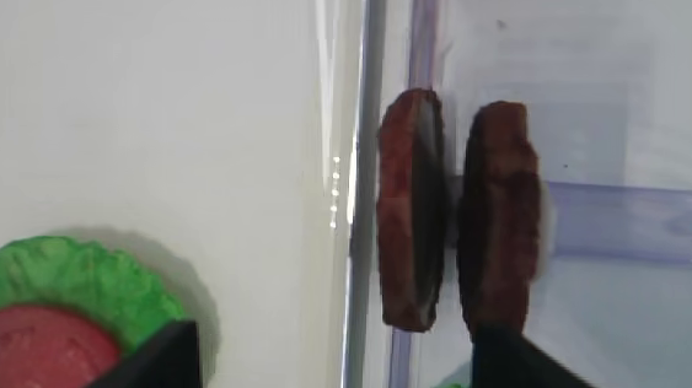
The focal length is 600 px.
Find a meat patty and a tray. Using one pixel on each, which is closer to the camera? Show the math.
Meat patty: pixel (413, 190), depth ≈ 19.3 cm
Tray: pixel (110, 114), depth ≈ 28.6 cm
Depths: 19.3 < 28.6
Answer: meat patty
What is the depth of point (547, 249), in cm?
28.1
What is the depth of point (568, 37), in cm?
26.7
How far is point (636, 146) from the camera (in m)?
0.27
